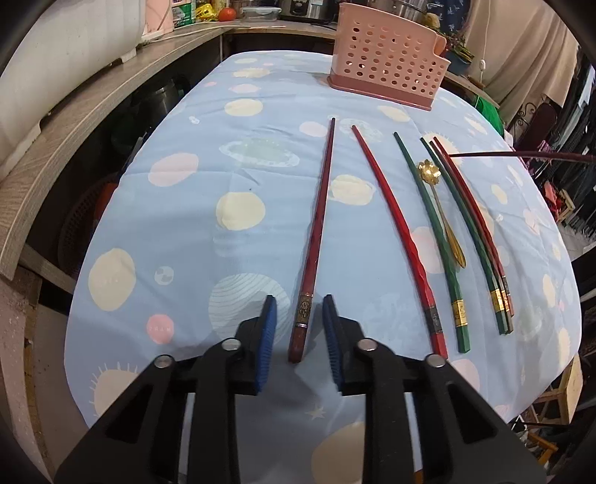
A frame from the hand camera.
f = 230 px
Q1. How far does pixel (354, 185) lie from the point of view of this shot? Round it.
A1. 7 inches.

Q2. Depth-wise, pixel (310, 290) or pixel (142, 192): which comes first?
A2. Pixel (310, 290).

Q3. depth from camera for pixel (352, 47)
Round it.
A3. 9 inches.

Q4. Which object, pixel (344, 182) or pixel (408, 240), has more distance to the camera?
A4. Pixel (344, 182).

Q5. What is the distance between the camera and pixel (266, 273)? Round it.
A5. 5 inches.

